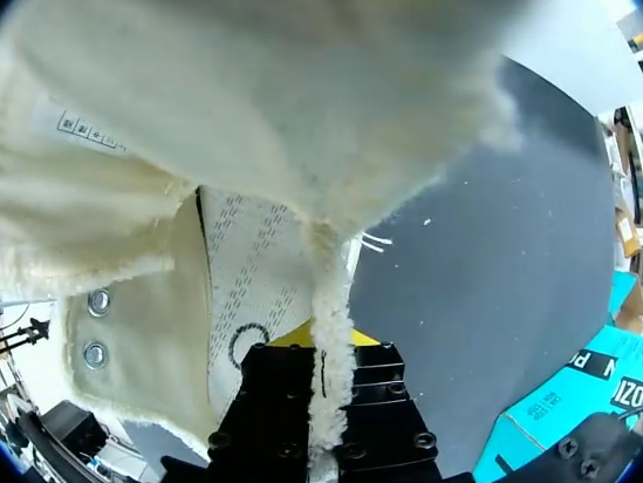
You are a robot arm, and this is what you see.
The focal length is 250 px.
In this picture, how far from the camera is the point at (479, 274)?
approximately 0.144 meters

In this picture, how far from the camera is the point at (483, 406)?
approximately 0.151 meters

In this picture, how far from the camera is the point at (459, 424)?
approximately 0.151 meters

In this picture, how far from the camera is the point at (370, 262)?
approximately 0.140 meters

